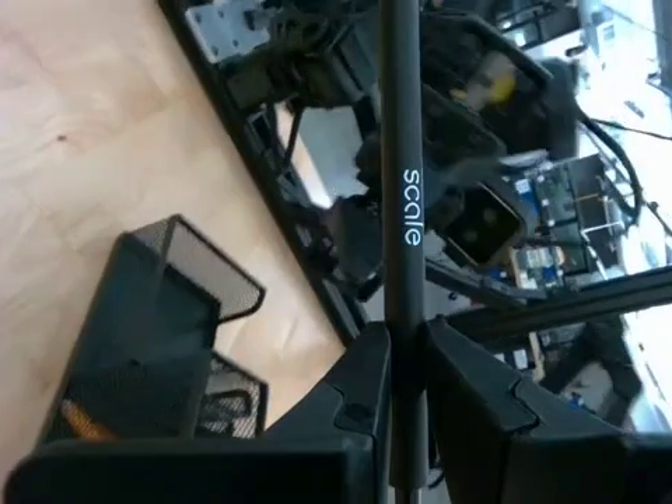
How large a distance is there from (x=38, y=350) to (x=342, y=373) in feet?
0.768

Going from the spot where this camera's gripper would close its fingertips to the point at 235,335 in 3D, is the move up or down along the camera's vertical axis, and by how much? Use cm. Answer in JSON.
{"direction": "down", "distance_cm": 5.3}

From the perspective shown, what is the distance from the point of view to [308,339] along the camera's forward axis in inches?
20.36

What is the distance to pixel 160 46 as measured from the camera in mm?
409

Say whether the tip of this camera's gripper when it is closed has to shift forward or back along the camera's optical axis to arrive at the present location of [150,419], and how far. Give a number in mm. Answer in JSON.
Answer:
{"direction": "forward", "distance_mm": 120}

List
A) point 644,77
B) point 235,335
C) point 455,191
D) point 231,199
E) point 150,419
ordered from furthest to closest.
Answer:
point 644,77 → point 231,199 → point 235,335 → point 455,191 → point 150,419

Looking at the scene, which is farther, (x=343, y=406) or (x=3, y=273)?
(x=3, y=273)

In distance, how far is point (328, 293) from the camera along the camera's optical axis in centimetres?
56.7

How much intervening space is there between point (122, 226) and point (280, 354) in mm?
206

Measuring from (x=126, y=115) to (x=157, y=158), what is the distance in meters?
0.038

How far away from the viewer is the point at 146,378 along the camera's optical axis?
0.793 ft

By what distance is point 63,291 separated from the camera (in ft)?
0.878

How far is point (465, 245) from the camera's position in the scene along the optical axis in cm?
28.6

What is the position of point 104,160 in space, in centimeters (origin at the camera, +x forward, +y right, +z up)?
(31.9, -15.9, 6.3)

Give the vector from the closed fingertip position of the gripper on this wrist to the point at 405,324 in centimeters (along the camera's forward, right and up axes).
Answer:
(-0.6, 0.0, 0.4)

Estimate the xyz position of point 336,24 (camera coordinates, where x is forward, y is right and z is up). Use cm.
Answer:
(40.8, 0.1, 20.5)

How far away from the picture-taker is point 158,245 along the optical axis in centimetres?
28.7

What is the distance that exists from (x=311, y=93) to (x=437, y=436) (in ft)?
1.338

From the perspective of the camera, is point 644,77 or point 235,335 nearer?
point 235,335

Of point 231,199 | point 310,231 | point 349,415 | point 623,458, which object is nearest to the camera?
point 623,458

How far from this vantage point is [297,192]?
0.527 meters

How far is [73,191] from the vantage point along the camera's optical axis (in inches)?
11.45

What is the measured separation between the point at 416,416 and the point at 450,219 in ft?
0.648

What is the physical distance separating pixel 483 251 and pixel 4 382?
10.56 inches

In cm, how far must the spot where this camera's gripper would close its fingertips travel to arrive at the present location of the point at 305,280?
44.5

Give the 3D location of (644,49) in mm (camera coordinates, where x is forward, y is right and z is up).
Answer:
(3810, 2706, 1776)

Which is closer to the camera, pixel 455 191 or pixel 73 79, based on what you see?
pixel 455 191
